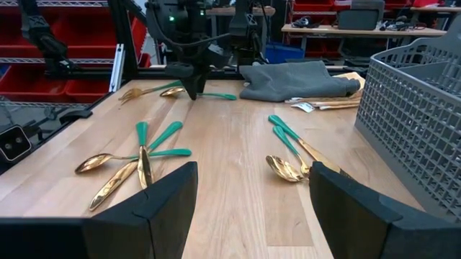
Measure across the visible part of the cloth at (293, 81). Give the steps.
Physical size ≈ 23.3 cm
Edge pixels: (249, 84), (345, 78)
Size in pixels = sqrt((345 - 249)^2 + (84 - 78)^2) = 96 px
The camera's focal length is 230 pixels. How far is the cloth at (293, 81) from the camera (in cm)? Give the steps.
Depth = focal length * physical size / size in pixels = 230 * 23.3 / 96 = 55.8 cm
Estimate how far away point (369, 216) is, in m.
0.065
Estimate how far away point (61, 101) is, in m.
1.764
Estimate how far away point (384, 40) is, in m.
2.954
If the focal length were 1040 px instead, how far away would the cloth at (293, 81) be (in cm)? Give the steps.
Depth = focal length * physical size / size in pixels = 1040 * 23.3 / 96 = 252.4 cm
